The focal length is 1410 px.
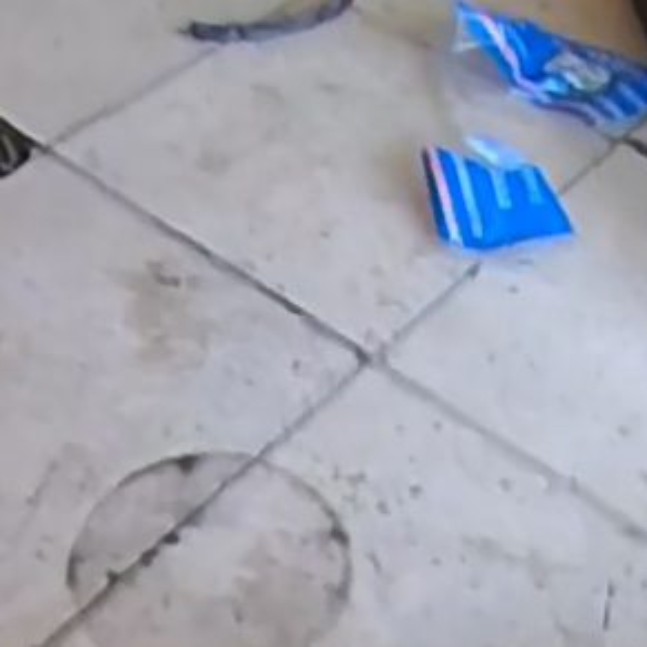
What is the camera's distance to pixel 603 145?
1044 millimetres

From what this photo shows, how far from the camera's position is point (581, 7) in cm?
130.3

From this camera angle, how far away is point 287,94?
3.459 feet

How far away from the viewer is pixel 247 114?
104.8cm

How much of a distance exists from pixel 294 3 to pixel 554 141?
26.5cm

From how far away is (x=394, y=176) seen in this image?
99.7 cm

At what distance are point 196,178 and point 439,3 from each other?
27.7 centimetres

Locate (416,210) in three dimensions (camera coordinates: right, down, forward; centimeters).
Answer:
(6.6, -8.0, 98.9)

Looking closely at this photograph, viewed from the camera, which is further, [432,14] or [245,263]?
[432,14]

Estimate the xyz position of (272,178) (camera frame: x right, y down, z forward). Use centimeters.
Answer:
(-3.7, -10.4, 100.9)

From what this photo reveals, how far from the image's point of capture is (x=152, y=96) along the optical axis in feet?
3.325

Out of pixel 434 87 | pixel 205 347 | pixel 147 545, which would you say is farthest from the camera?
pixel 434 87

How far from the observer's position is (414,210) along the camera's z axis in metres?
0.987

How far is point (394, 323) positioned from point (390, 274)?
0.044 metres

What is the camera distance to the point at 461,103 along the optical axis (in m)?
1.084

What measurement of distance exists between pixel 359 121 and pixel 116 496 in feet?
1.173

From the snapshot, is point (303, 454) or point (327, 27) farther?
point (327, 27)

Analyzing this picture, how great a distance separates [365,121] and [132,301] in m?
0.231

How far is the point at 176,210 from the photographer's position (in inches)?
38.53

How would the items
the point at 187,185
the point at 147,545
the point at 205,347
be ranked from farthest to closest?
the point at 187,185
the point at 205,347
the point at 147,545

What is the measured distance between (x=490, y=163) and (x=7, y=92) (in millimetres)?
362

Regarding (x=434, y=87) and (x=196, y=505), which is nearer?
(x=196, y=505)

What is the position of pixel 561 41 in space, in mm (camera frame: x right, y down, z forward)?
(185, -219, 1079)
